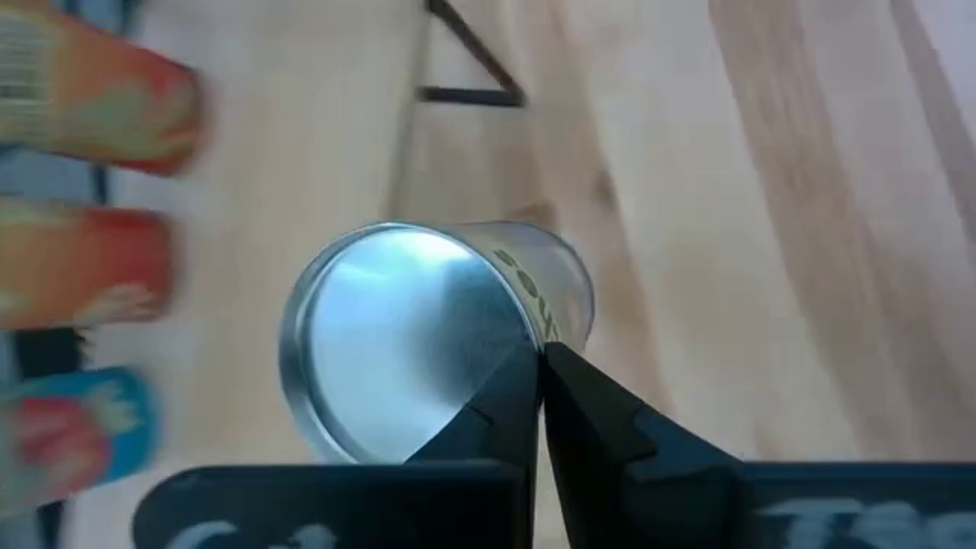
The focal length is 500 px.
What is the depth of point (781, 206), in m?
0.309
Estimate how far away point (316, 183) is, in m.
0.251
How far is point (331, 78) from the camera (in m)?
0.249
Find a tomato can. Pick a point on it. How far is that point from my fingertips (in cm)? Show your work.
Where the fingertips would meet: at (538, 365), depth ≈ 11.0 cm
Tomato can: at (86, 256), depth ≈ 23.2 cm
Forward = object depth - fingertip depth = 23.2 - 11.0 = 12.2 cm
Right of the fingertips ≈ -20.4 cm
Down from the fingertips ≈ -3.0 cm
Total distance = sqrt(forward^2 + right^2 + down^2) = sqrt(12.2^2 + (-20.4)^2 + (-3.0)^2) = 24.0 cm
